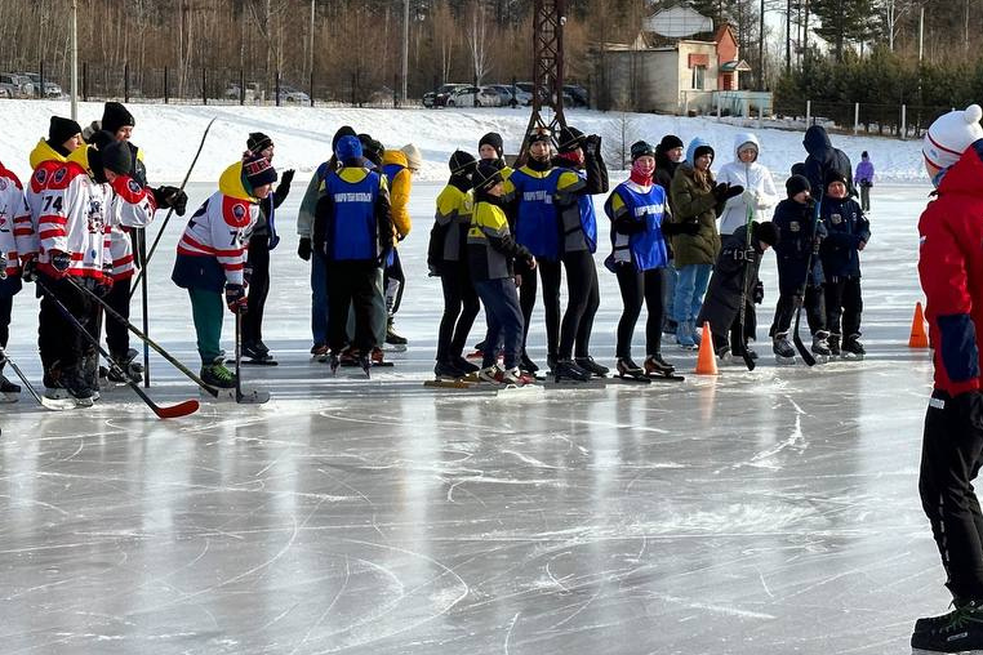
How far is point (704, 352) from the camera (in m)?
11.160
